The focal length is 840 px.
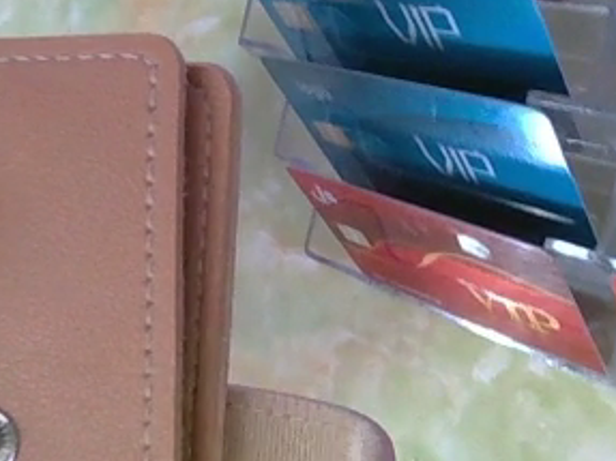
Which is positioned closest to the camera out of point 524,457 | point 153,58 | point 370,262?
point 153,58

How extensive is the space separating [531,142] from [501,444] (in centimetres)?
10.0

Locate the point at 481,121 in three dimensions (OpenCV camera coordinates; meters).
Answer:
(0.035, -0.022, 0.165)

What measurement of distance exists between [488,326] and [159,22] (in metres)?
0.223

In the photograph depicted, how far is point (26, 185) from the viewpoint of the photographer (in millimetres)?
108

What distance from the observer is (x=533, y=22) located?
147 mm

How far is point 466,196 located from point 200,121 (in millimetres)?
105

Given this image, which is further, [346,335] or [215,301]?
[346,335]

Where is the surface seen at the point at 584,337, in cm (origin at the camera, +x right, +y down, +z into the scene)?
(6.4, 2.5, 19.1)

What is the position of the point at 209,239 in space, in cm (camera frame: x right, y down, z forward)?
(-1.2, 0.1, 10.6)

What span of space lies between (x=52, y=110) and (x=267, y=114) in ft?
0.692

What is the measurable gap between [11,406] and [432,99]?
0.331ft

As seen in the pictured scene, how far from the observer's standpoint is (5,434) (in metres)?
0.111

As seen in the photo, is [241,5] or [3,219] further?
[241,5]

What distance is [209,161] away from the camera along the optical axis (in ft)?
0.344

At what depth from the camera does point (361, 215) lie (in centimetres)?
22.0

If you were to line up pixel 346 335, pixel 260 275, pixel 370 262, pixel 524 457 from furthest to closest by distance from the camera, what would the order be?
pixel 260 275 → pixel 346 335 → pixel 370 262 → pixel 524 457

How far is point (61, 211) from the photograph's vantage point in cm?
10.7

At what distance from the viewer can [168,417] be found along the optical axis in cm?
10.4

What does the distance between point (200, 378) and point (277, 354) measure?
0.184 m

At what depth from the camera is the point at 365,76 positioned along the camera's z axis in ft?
0.595

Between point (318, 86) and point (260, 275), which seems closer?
point (318, 86)

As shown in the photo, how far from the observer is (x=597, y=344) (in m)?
0.189
